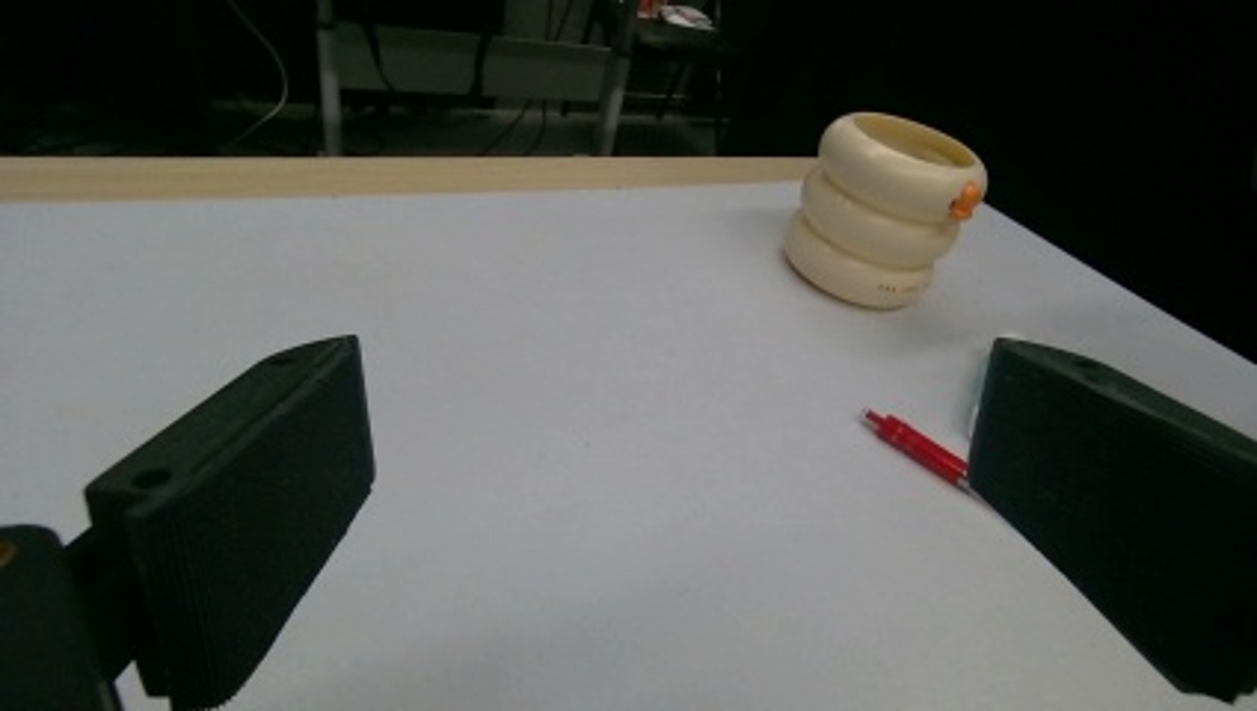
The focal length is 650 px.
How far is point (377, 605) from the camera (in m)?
0.205
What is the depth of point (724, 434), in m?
0.301
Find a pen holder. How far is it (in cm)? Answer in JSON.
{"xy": [896, 179], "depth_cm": 36.7}
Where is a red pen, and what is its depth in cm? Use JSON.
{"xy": [926, 451], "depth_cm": 31.1}
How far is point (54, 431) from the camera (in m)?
0.228
